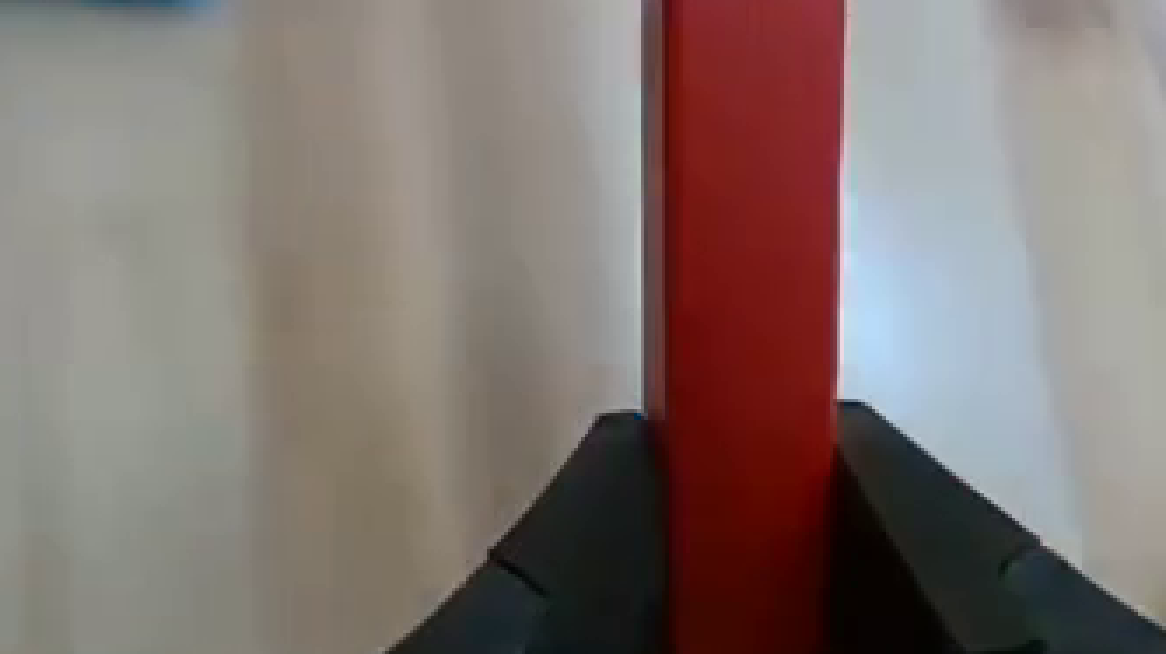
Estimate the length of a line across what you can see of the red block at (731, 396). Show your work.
Actual size ~ 1.5 cm
Edges: (646, 396), (835, 396)
Size in the image = 835 - 646 = 189 px
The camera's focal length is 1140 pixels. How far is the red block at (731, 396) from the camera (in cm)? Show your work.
Depth = focal length * actual size / size in the image = 1140 * 1.5 / 189 = 9.0 cm
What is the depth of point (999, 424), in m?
0.247
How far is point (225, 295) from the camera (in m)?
0.251
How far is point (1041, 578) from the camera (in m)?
0.071
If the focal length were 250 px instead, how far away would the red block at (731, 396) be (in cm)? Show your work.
Depth = focal length * actual size / size in the image = 250 * 1.5 / 189 = 2.0 cm
